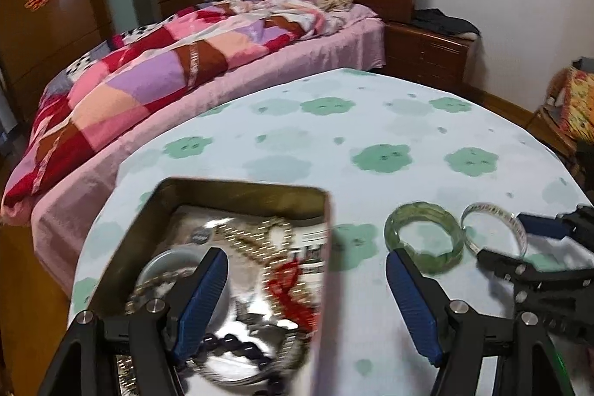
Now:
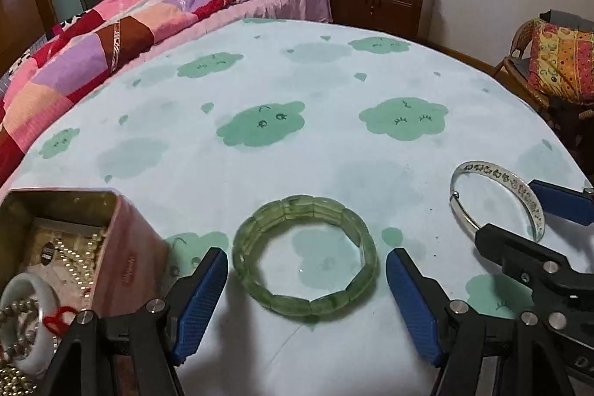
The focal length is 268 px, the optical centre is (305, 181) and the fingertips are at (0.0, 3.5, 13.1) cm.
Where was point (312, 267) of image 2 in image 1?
[429, 244]
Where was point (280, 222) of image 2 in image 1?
[407, 218]
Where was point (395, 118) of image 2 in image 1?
[466, 161]
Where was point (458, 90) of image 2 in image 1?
[505, 142]
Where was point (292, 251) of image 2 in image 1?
[415, 234]
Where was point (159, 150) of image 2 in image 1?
[305, 166]
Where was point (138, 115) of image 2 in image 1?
[275, 137]
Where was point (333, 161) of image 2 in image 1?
[434, 185]
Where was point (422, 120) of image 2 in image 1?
[482, 163]
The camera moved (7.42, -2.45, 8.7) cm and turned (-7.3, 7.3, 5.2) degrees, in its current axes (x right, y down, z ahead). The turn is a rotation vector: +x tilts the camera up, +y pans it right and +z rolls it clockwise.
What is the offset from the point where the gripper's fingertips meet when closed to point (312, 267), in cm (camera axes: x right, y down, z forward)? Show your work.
In image 1: (429, 244)
Lens distortion: too large to triangulate
Depth ~ 12.6 cm
Right of the camera ~ 0.3 cm
Down from the camera ~ 4.2 cm
Offset = (right, down, depth) - fingertips = (0.3, 4.2, 12.6) - (0.0, 3.5, 13.1) = (0.3, 0.7, -0.5) cm
Between the fingers? yes
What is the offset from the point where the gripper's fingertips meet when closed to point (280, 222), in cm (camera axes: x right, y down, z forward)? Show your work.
In image 1: (407, 218)
Lens distortion: too large to triangulate
Depth ~ 14.1 cm
Right of the camera = (x - centre x) * depth / focal length = (280 - 305) * 14.1 / 268 = -1.3 cm
Down from the camera = (y - centre y) * depth / focal length = (222 - 181) * 14.1 / 268 = 2.2 cm
Offset = (right, down, depth) - fingertips = (-1.3, 2.2, 14.1) - (0.0, 3.5, 13.1) = (-1.3, -1.3, 1.0) cm
Between the fingers? maybe
